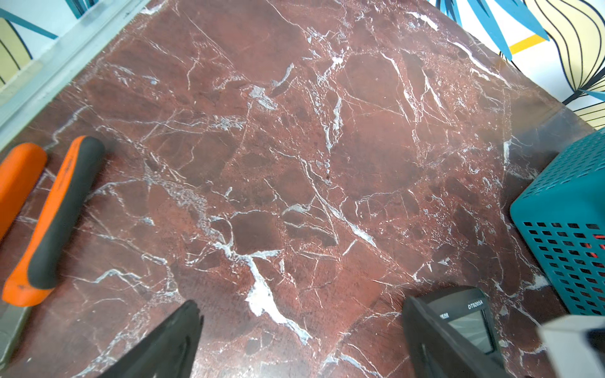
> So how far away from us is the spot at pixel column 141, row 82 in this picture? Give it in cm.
Depth: 20 cm.
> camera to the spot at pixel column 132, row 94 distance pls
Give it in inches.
It's about 8 in away.
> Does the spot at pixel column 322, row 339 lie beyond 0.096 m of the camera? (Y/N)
Y.
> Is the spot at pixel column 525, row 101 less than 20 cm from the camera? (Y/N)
N.
